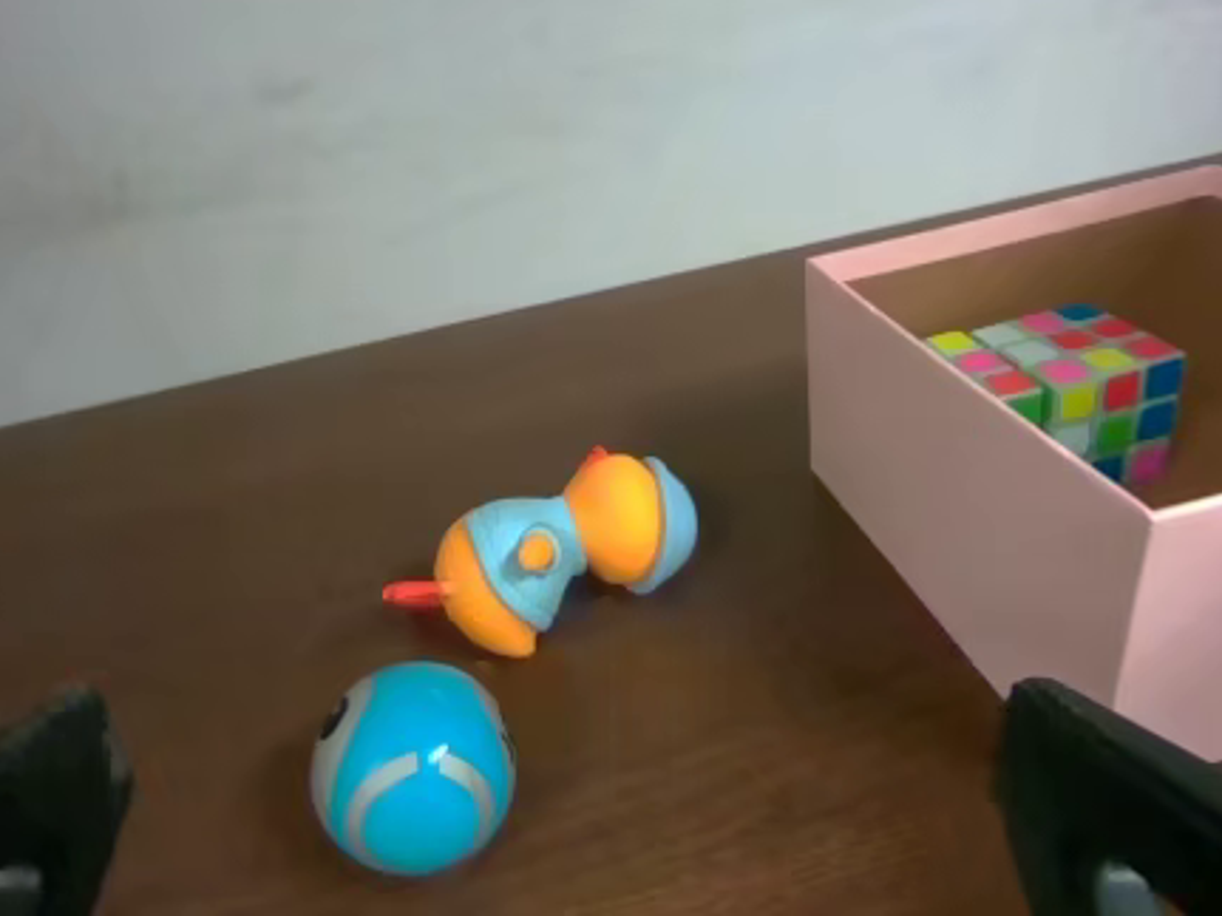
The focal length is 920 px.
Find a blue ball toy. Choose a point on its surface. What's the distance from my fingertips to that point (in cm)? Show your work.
Where the fingertips would meet: at (556, 733), depth: about 9.5 cm
Blue ball toy: at (415, 750), depth: about 25.0 cm
Ahead = object depth - fingertip depth = 25.0 - 9.5 = 15.5 cm
Right of the fingertips: about -4.0 cm
Down from the fingertips: about 5.9 cm
Straight-line distance = sqrt(ahead^2 + right^2 + down^2) = sqrt(15.5^2 + (-4.0)^2 + 5.9^2) = 17.1 cm
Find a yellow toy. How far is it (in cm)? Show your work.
Position in the image: (611, 531)
Edges: (446, 611), (682, 487)
Size in pixels = sqrt((682 - 446)^2 + (611 - 487)^2) = 267 px
Physical size: about 10.0 cm
Depth = focal length * physical size / size in pixels = 920 * 10.0 / 267 = 34.5 cm
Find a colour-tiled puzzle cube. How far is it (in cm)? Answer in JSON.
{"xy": [1084, 372], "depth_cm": 34.8}
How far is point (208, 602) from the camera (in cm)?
41.0
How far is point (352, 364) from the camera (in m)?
0.603
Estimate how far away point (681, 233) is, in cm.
63.3
